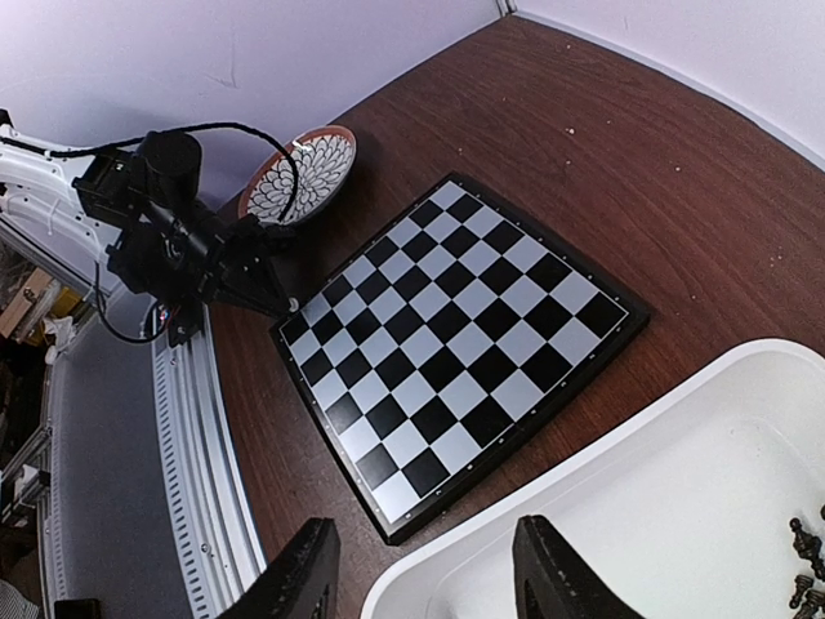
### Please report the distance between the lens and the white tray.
It's roughly 254 millimetres from the lens.

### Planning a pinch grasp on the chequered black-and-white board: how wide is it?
Just about 280 millimetres.

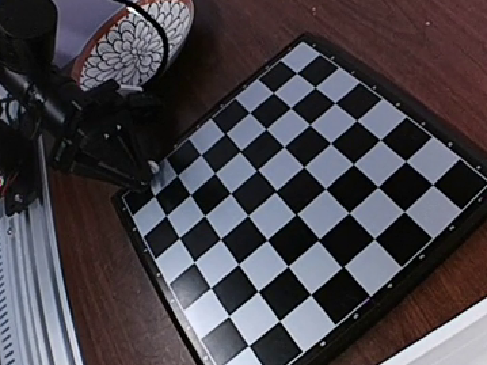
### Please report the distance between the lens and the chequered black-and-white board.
It's roughly 382 millimetres from the lens.

